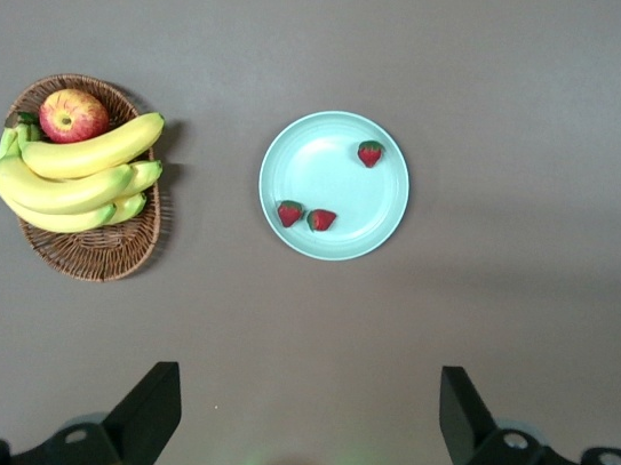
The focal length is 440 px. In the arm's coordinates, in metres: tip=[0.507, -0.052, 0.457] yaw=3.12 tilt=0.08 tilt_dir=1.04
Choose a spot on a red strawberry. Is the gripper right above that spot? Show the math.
Red strawberry: pixel (369, 150)
Spot straight below the gripper: (343, 217)
Gap right in the image ≈ 0.035 m
Gap up in the image ≈ 0.092 m
Image right, in the arm's axes = (cos(yaw), sin(yaw)) = (cos(3.12), sin(3.12)) = (-1.000, 0.022)
Image up, in the arm's axes = (-sin(yaw), cos(yaw)) = (-0.022, -1.000)
Move = gap right · image right + gap up · image up = 0.035 · (-1.000, 0.022) + 0.092 · (-0.022, -1.000) = (-0.037, -0.091) m
New position = tip + move = (0.507, -0.052) + (-0.037, -0.091) = (0.470, -0.143) m
Length of the move = √((-0.037)² + (-0.091)²) = 0.098 m
Lined up (within 0.02 m)? 0.098 ≥ 0.02, so no
